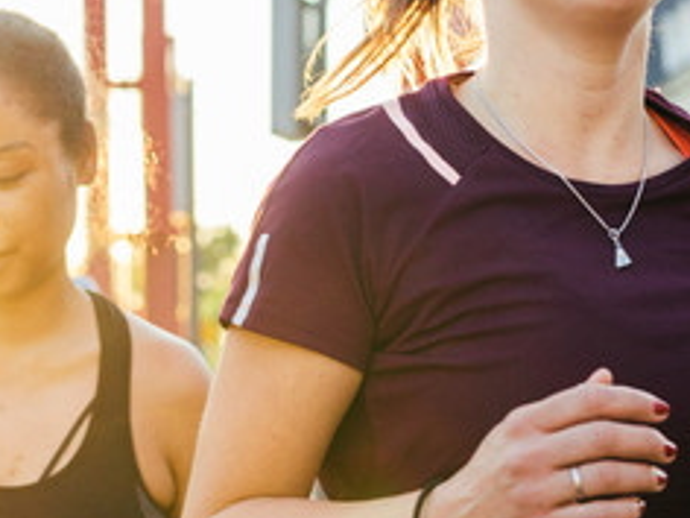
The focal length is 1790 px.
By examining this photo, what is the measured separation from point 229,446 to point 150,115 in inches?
489

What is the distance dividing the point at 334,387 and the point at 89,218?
4.64 ft

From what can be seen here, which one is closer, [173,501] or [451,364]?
[451,364]

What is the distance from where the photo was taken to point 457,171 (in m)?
1.98

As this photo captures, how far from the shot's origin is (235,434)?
194cm

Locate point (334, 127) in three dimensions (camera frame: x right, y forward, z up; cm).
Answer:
(-1, 204, 15)

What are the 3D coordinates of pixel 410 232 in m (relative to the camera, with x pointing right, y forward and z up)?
(0.07, 1.95, 0.03)

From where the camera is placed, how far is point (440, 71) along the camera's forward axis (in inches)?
104

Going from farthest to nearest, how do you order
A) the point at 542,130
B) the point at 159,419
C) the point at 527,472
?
the point at 159,419 → the point at 542,130 → the point at 527,472

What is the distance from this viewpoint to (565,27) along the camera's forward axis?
6.84ft

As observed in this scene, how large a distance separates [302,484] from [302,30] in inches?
229

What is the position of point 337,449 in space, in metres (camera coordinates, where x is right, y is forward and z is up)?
(-0.01, 2.04, -0.22)

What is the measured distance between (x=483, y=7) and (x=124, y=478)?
0.86 m

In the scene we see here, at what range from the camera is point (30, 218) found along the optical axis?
262cm

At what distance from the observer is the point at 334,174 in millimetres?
1961

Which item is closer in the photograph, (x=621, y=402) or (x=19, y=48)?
(x=621, y=402)

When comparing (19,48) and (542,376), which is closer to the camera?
(542,376)

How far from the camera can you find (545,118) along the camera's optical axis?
209 centimetres

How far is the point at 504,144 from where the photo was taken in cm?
203

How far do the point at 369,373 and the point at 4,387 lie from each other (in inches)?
32.3

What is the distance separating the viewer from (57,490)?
2493mm

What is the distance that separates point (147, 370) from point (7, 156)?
38 cm

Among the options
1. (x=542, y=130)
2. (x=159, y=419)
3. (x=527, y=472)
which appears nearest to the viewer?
(x=527, y=472)
